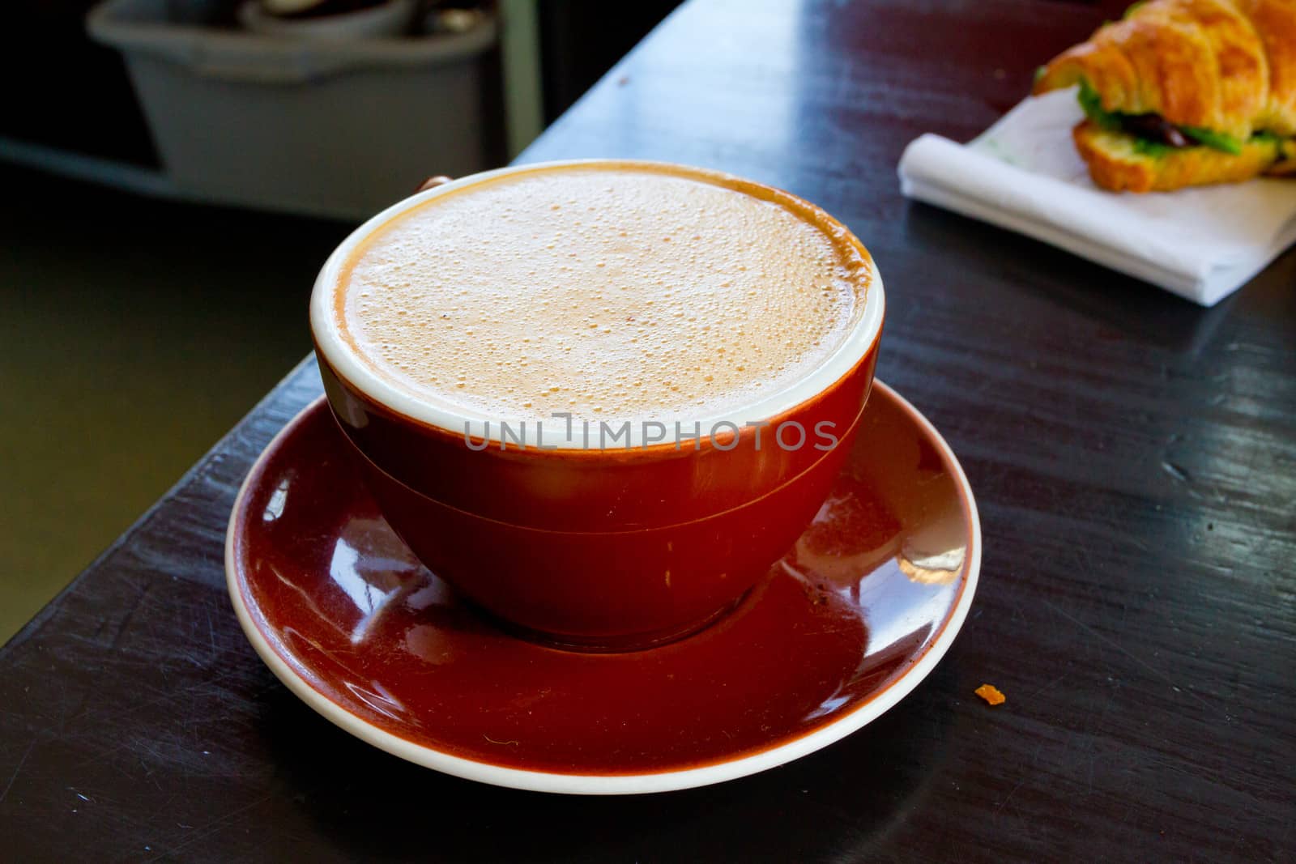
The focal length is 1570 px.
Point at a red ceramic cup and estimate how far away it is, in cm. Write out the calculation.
Location: (599, 500)
Opposite edges: (366, 477), (829, 485)
Span in the image = sqrt((829 - 366)**2 + (485 - 477)**2) = 463 px
Actual span ~ 9.0 cm
Distance from the camera = focal length * actual span / span in the image = 1570 * 9.0 / 463 = 30.5 cm
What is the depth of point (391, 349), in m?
0.32
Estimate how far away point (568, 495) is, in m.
0.29
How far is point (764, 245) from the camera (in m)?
0.35
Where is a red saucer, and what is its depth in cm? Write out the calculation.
Location: (604, 704)
Opposite edges: (246, 631), (962, 621)
Span in the image = sqrt((962 - 246)**2 + (631 - 621)**2) = 716 px
Actual span ~ 15.2 cm
Distance from the camera = focal length * actual span / span in the image = 1570 * 15.2 / 716 = 33.3 cm
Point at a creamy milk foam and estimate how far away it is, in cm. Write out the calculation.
Location: (602, 295)
Opposite edges: (334, 304), (866, 287)
Span in the image = sqrt((866 - 334)**2 + (304 - 287)**2) = 532 px
Actual span ~ 11.3 cm
Distance from the camera = focal length * actual span / span in the image = 1570 * 11.3 / 532 = 33.3 cm
